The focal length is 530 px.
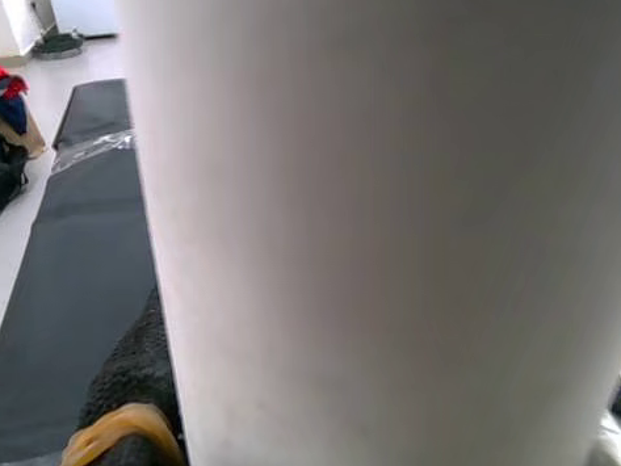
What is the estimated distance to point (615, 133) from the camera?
0.049 meters

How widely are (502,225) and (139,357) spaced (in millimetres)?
50

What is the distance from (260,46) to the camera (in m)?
0.047

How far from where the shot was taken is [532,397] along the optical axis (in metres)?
0.060

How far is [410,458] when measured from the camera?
61 millimetres

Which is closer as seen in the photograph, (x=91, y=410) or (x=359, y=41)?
(x=359, y=41)

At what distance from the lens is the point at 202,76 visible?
0.049 metres

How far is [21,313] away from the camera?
11.91 inches

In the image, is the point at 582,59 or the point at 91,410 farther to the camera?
the point at 91,410

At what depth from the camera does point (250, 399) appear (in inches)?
2.39

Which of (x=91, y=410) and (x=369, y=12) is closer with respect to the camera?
(x=369, y=12)

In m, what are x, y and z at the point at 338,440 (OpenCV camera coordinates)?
(0.003, 0.023, 0.060)

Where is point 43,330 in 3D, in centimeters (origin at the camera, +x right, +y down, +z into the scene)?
(-14.9, 5.4, 28.9)

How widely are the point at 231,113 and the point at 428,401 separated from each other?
36mm

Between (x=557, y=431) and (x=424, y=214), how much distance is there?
1.33 inches

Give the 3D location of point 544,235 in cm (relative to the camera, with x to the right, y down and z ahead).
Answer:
(2.2, 0.0, 5.1)

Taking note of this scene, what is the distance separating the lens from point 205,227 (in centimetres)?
5.5

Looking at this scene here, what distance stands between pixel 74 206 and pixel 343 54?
1.297ft

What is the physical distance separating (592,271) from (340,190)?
27 mm

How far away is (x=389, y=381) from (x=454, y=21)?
0.117 feet

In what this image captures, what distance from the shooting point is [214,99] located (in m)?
0.049
